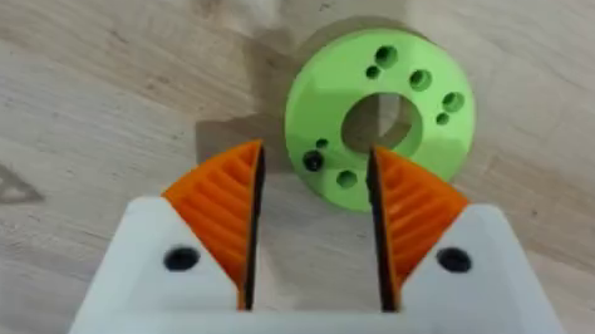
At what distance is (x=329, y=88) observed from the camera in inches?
8.19

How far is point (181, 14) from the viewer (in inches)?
8.29

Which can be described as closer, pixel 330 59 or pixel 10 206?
pixel 330 59

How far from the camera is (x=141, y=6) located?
0.684ft

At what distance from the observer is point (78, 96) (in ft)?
0.73

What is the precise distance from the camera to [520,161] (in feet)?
0.82

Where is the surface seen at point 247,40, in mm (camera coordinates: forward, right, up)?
(216, -23, 60)

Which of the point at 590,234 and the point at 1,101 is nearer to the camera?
the point at 1,101

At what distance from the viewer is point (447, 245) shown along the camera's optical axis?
0.13 metres

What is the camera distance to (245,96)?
22.7 centimetres

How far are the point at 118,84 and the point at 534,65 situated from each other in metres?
0.20

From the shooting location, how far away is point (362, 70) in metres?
0.20

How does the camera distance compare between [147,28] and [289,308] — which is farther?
[289,308]

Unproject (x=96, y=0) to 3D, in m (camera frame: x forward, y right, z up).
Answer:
(0.207, -0.090, 0.075)

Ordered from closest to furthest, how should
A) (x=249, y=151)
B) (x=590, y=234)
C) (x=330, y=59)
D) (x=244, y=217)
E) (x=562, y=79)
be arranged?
(x=244, y=217) → (x=249, y=151) → (x=330, y=59) → (x=562, y=79) → (x=590, y=234)

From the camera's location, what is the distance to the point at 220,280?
0.12 metres

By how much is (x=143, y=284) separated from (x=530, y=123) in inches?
8.24

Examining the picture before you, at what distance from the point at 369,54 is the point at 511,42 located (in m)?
0.08

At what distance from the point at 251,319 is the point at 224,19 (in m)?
0.15

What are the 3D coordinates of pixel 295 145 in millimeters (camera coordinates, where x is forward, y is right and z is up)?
(219, -1, 11)

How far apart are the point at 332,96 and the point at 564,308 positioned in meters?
0.21

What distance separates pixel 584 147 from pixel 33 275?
1.012ft

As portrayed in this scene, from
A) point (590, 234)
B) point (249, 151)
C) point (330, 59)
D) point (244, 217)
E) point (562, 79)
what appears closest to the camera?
point (244, 217)
